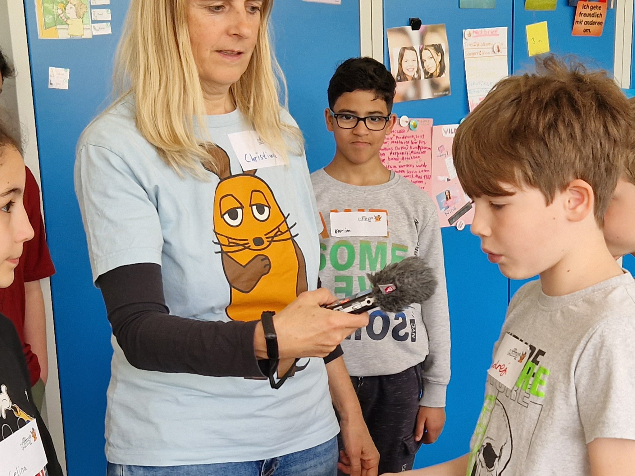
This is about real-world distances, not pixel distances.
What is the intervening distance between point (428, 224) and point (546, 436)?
1.06 m

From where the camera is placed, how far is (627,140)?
1.06m

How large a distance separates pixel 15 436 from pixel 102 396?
1.18 meters

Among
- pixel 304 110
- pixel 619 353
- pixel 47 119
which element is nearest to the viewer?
pixel 619 353

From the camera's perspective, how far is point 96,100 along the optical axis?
6.39 feet

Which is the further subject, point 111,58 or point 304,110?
point 304,110

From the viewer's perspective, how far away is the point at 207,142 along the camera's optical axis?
1135mm

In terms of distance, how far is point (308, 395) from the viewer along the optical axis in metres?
1.20

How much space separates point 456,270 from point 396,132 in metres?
0.55

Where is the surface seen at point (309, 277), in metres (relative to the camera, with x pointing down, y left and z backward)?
(0.06, 0.02, -1.23)

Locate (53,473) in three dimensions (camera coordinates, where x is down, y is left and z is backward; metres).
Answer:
(0.34, 0.38, -1.05)

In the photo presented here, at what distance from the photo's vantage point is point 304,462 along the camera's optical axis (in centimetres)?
118

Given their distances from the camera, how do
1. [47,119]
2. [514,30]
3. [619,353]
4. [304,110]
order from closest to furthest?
[619,353] → [47,119] → [304,110] → [514,30]

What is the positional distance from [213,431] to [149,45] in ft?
1.93

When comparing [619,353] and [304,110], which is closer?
[619,353]

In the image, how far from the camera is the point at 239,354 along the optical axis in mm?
936

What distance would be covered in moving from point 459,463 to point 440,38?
1713 mm

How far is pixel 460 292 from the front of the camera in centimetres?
273

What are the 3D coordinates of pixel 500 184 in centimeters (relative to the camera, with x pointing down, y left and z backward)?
(-7, -24, -103)

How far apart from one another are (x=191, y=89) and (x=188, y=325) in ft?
1.26

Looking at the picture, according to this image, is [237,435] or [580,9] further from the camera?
[580,9]

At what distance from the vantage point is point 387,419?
1948 mm

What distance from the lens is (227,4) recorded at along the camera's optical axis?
1.13 m
